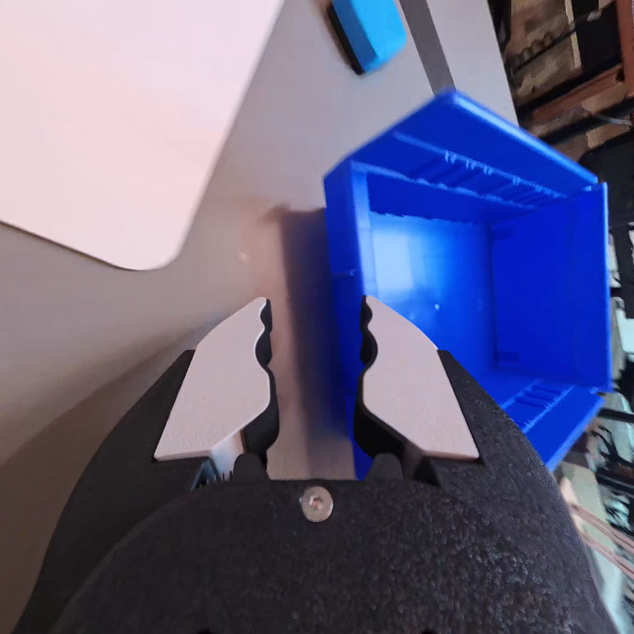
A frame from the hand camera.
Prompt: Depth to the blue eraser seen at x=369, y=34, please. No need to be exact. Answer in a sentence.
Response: From where the picture was taken, the blue eraser seen at x=369, y=34 is about 20 centimeters away.

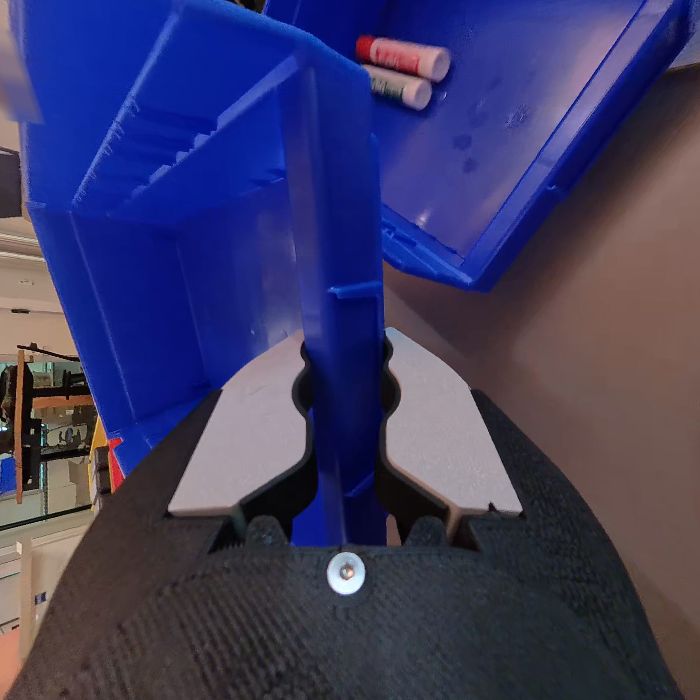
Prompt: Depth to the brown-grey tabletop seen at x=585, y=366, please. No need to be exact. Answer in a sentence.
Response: From where the picture was taken, the brown-grey tabletop seen at x=585, y=366 is about 19 centimeters away.

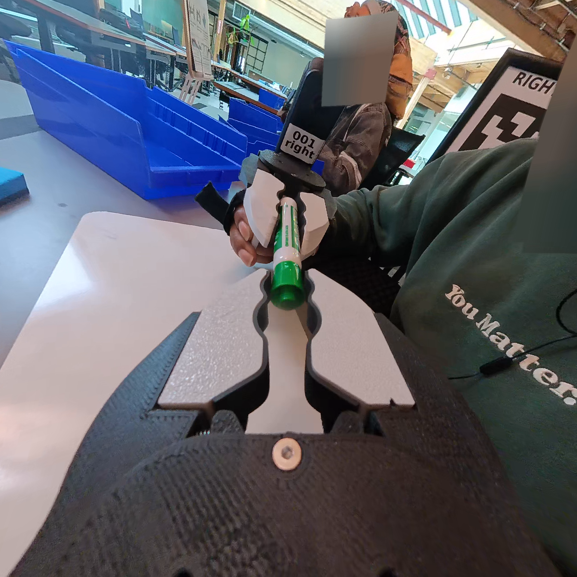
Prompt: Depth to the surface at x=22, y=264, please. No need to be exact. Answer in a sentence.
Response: From where the picture was taken, the surface at x=22, y=264 is about 21 centimeters away.

